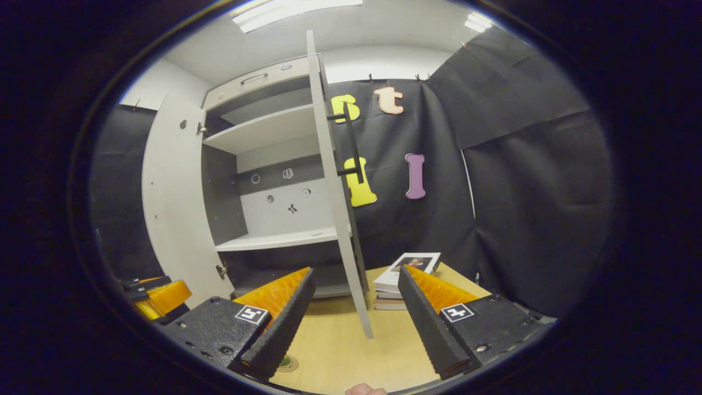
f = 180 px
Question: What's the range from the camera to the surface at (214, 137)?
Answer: 17.9 inches

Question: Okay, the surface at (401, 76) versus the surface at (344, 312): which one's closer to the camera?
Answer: The surface at (344, 312)

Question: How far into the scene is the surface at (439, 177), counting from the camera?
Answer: 37.1 inches

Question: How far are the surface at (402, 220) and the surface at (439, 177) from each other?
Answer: 14.3 inches

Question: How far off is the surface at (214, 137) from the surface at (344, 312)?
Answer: 33.7 inches

